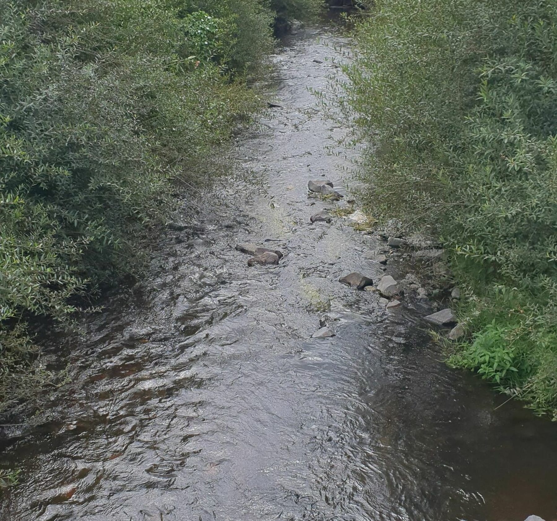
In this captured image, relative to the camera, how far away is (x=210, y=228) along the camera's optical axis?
1100cm

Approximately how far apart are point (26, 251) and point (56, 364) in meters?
1.48

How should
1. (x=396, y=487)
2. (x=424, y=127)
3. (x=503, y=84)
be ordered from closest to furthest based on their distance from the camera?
(x=396, y=487) < (x=503, y=84) < (x=424, y=127)

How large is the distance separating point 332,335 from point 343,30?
24169 millimetres

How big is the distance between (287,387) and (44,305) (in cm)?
317

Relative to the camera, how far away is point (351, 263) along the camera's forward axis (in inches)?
380

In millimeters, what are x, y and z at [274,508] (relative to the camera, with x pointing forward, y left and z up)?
(5172, 32, -2263)

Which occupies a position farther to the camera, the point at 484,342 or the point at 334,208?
the point at 334,208

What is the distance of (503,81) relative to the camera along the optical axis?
645 cm

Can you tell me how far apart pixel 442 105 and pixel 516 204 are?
206 centimetres

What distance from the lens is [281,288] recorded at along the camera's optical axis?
900 centimetres

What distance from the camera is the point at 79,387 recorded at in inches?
265

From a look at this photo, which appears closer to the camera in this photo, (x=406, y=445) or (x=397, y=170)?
(x=406, y=445)

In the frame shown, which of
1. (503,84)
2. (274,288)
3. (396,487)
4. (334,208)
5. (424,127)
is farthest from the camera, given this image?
(334,208)

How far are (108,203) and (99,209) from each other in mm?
162

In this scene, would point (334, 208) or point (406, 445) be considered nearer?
point (406, 445)

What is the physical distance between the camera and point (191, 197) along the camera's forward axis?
38.9 ft

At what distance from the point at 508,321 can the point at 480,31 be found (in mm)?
3407

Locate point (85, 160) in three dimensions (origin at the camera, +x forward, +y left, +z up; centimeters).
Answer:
(768, 262, 136)

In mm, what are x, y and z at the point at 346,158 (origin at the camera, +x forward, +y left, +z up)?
(12703, -1516, 2285)

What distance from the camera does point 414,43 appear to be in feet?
25.3

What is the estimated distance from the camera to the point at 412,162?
25.3ft

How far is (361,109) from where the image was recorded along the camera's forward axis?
956 cm
